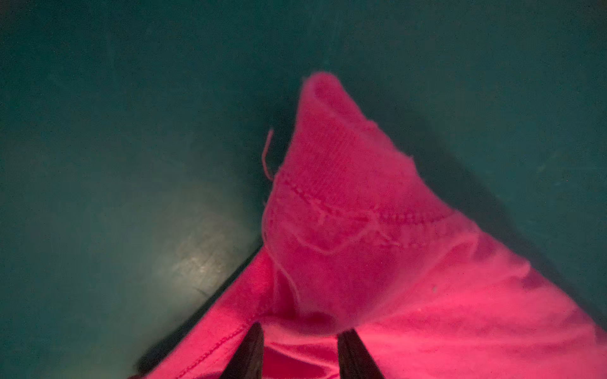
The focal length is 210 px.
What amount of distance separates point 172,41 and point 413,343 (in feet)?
0.498

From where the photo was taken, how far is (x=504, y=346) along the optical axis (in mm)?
113

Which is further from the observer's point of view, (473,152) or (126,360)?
(126,360)

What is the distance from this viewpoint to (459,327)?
0.336 feet

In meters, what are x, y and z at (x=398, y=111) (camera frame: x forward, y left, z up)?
(0.077, -0.036, 0.030)

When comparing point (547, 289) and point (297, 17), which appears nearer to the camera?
point (297, 17)

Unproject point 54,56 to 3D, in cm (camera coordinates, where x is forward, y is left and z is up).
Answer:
(6.4, 7.4, 4.1)

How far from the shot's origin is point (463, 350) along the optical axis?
0.110 meters

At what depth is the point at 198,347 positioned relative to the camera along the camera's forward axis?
0.101 meters

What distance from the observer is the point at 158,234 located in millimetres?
88

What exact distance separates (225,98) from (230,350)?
10.4 cm

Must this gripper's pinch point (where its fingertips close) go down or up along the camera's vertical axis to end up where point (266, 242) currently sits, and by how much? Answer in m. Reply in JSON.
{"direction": "up", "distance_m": 0.035}

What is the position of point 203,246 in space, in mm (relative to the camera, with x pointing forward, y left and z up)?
(91, 41, -18)

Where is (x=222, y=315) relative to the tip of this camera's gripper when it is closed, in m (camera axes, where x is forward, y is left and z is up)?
(0.002, 0.034, 0.002)

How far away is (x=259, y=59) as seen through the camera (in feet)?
0.225

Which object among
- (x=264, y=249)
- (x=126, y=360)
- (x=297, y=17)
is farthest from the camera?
(x=126, y=360)

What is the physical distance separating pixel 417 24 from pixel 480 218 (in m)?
0.080

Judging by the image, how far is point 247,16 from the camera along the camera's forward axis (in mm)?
64

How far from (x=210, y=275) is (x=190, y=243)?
17 millimetres

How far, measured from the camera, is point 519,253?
0.105m

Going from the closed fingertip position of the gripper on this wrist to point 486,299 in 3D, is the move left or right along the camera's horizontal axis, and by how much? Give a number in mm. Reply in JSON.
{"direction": "right", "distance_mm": 89}

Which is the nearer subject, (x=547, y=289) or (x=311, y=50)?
(x=311, y=50)

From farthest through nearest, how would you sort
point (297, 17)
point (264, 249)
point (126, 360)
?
point (126, 360)
point (264, 249)
point (297, 17)

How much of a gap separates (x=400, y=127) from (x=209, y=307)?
0.369 feet

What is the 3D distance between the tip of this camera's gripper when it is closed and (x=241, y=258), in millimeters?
37

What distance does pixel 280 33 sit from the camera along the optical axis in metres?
0.067
